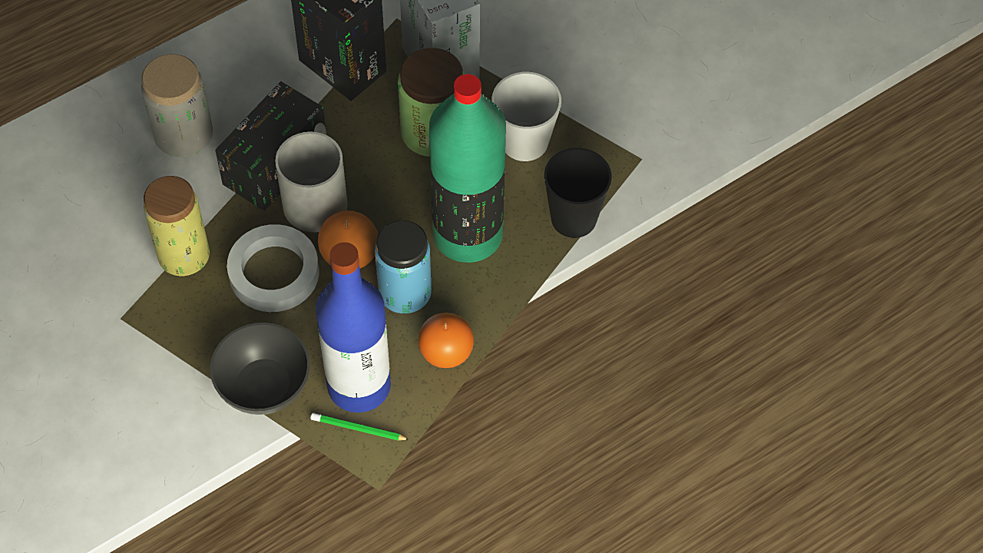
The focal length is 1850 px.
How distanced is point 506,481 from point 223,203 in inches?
39.92

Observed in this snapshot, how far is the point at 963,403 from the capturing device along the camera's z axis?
3.250 meters

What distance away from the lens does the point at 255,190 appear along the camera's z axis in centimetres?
229.1

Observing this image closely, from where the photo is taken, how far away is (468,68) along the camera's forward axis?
2.385m

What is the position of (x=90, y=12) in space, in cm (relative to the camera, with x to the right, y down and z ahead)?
(-79.5, -52.3, 366.4)

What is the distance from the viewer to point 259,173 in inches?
88.84

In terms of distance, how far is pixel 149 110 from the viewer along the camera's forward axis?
7.522 feet

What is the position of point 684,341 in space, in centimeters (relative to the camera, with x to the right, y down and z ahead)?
(34.5, 11.6, 330.7)

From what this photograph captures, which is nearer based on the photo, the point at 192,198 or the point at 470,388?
the point at 192,198

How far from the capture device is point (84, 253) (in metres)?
2.291

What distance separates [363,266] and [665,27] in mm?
550

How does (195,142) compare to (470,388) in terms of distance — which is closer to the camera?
(195,142)

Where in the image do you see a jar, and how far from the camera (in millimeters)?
(424, 93), 2258 millimeters

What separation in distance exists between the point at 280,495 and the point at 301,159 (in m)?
1.001

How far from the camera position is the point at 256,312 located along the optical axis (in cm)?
225.1

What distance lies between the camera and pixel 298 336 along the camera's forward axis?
2235 mm

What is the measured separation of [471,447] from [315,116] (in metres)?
1.040

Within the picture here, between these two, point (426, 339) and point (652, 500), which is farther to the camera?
point (652, 500)
